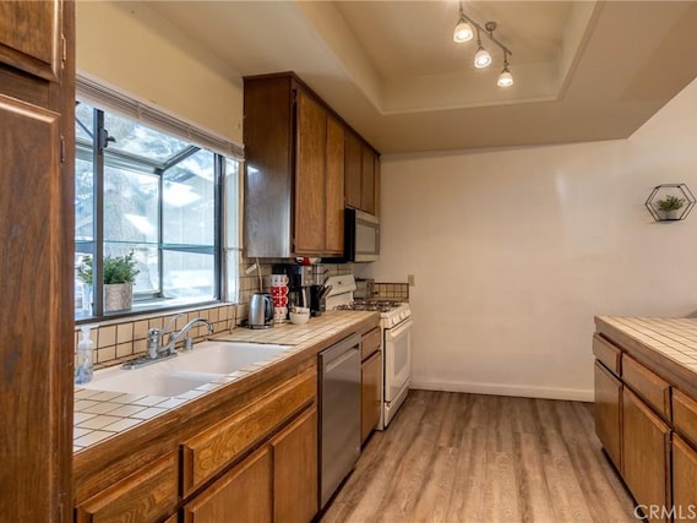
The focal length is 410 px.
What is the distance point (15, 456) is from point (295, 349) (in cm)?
115

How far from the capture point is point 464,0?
2096 mm

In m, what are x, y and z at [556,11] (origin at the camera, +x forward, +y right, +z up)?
(2.14, 1.11, 1.33)

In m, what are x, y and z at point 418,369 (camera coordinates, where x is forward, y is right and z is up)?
(3.96, 0.68, -1.05)

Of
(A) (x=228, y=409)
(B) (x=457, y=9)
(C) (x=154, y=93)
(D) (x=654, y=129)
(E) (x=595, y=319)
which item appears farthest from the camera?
(D) (x=654, y=129)

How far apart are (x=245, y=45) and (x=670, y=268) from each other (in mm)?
3627

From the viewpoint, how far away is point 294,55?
6.91 feet

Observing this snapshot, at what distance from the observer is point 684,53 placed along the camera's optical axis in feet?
6.40

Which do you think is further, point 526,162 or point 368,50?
point 526,162

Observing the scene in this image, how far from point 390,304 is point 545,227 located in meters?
1.58

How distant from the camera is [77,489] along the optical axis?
83 centimetres

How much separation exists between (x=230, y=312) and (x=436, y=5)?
198cm

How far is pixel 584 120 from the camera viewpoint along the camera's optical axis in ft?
9.75

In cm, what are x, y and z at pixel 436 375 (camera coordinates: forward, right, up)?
(391, 85, -110)

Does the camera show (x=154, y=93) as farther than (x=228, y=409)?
Yes

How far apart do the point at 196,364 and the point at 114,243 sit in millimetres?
621

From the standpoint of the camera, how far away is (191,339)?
1866mm

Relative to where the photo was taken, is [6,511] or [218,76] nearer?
[6,511]

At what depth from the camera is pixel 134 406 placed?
110cm

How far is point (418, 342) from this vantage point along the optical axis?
3.97 meters

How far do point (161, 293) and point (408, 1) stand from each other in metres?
1.95

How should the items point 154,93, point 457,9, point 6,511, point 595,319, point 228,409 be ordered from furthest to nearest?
point 595,319
point 457,9
point 154,93
point 228,409
point 6,511

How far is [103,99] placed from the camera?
5.08 feet
